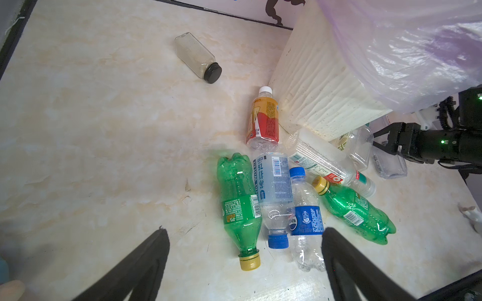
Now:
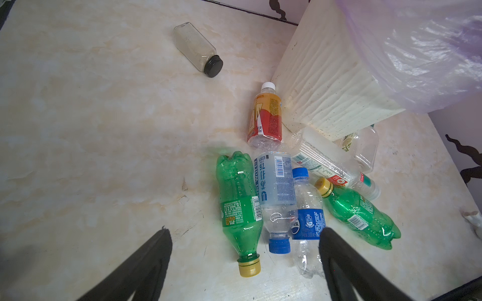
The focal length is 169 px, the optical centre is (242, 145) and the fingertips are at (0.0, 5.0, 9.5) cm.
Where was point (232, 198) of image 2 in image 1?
[232, 197]
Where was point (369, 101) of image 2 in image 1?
[359, 103]
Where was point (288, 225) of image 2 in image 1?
[286, 221]
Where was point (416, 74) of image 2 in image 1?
[397, 77]
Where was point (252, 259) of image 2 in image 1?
[251, 254]
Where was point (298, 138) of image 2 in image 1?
[295, 139]
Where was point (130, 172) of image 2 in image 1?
[136, 174]
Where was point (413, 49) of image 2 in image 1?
[392, 56]
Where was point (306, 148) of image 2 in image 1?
[302, 148]
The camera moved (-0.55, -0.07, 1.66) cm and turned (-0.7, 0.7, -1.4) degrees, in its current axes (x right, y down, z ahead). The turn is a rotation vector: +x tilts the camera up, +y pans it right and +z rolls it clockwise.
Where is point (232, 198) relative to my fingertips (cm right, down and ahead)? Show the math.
Match in image 1: (232, 197)
Lens distortion: small
With the camera's turn undone = (232, 197) rotated by (0.7, -0.7, 1.4) degrees = (229, 195)
Shift in x = 229 - 232 = -3 px, too small to triangulate
Estimated depth ≈ 23.5 cm
Right of the camera ≈ -1.5 cm
Down from the camera ≈ 7.0 cm
From the fingertips = (right, down, depth) - fingertips = (-1.5, 7.0, 23.5) - (0.0, 5.0, 9.5) = (-1.5, 2.0, 14.0) cm
Is that point where the fingertips would close? no
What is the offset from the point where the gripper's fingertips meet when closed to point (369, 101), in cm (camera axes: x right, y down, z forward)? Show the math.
Match in image 1: (359, 103)
Lens distortion: small
With the camera's turn undone = (359, 103) rotated by (0.7, -0.7, 1.4) degrees = (357, 104)
Shift in x = 357 - 369 = -12 px
Pixels from centre = 357 - 242 = 115 px
Depth = (focal length * move right - pixels from centre * move ahead) / shift = (169 * (-0.55) - 115 * 1.66) / (-12) = (-92.95 - 190.9) / (-12) = -283.85 / (-12) = 23.7 cm
Right of the camera ≈ 17.9 cm
Down from the camera ≈ -5.7 cm
From the fingertips = (right, down, depth) - fingertips = (17.9, -5.7, 23.7) - (0.0, 5.0, 9.5) = (17.9, -10.7, 14.2) cm
Is that point where the fingertips would close? no
